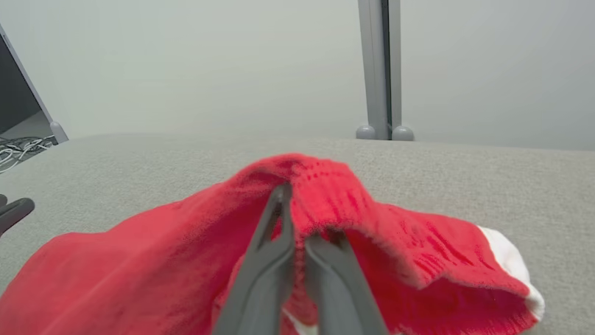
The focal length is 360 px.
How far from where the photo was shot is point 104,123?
998mm

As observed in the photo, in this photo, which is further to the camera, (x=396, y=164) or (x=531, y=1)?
(x=531, y=1)

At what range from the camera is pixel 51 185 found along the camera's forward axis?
0.439 m

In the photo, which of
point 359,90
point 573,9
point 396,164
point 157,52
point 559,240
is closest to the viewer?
point 559,240

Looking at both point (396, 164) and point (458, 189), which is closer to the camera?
point (458, 189)

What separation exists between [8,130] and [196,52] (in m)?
1.483

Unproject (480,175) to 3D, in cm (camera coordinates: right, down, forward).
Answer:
(15.8, 0.7, 30.9)

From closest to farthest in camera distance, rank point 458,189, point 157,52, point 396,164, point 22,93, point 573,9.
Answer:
1. point 458,189
2. point 396,164
3. point 573,9
4. point 157,52
5. point 22,93

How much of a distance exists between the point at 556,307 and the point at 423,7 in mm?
495

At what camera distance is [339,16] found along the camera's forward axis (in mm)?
618

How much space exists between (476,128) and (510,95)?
0.249 feet

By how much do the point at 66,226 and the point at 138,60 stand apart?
58.9 cm

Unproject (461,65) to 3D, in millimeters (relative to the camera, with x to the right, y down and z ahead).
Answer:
(262, -164, 577)

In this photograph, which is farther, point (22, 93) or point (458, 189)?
point (22, 93)

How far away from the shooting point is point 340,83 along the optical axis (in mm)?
678

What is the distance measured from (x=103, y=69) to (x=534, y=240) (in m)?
0.952

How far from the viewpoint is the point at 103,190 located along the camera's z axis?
1.309ft

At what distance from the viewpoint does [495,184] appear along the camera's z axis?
0.295 metres

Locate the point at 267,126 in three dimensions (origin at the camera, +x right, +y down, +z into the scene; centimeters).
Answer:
(-6.6, -8.9, 78.7)

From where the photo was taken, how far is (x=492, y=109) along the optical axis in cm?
59.2

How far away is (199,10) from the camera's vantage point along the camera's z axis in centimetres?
70.7

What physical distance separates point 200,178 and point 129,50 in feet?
1.934

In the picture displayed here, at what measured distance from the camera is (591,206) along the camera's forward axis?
0.832 feet
